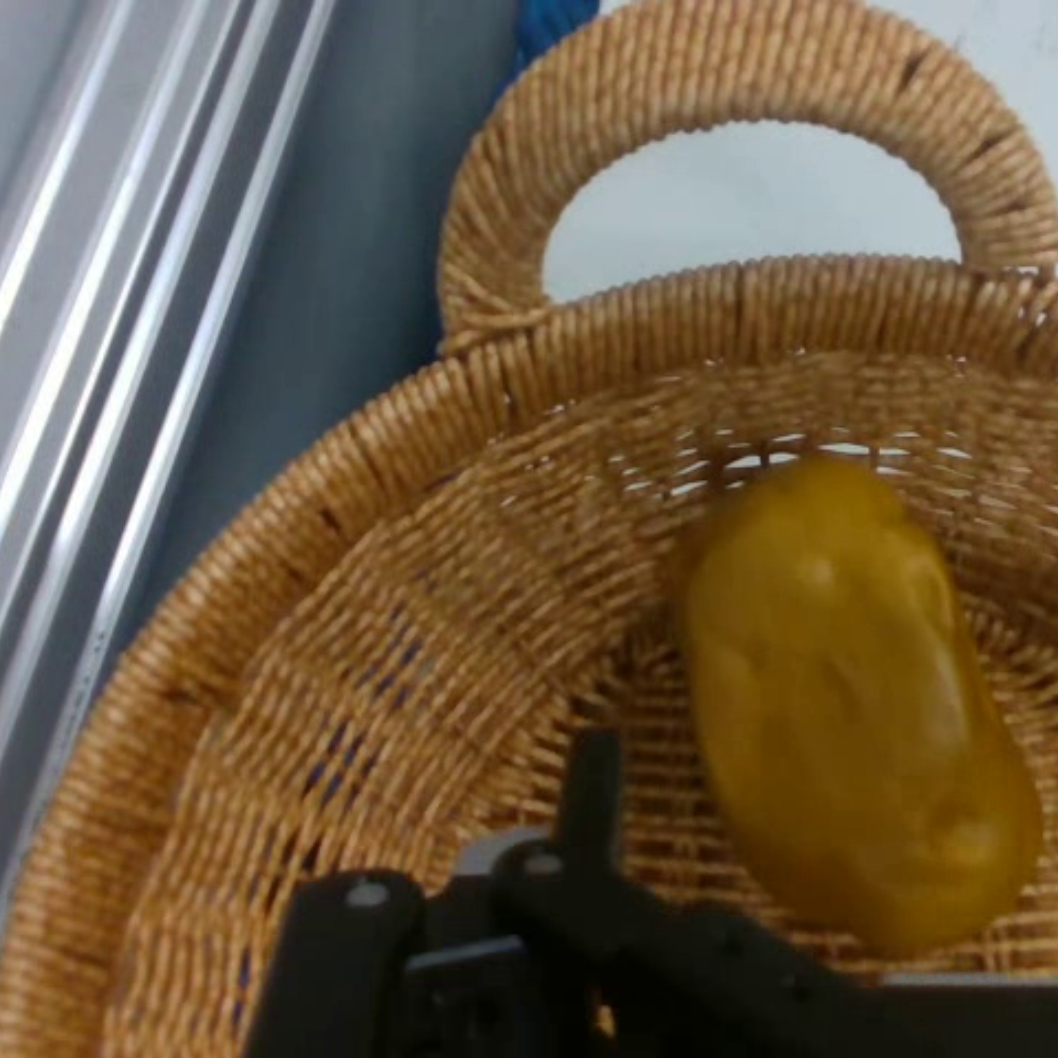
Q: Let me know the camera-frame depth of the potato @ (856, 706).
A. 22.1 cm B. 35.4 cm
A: A
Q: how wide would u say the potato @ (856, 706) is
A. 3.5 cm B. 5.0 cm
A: B
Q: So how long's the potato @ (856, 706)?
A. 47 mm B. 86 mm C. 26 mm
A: B
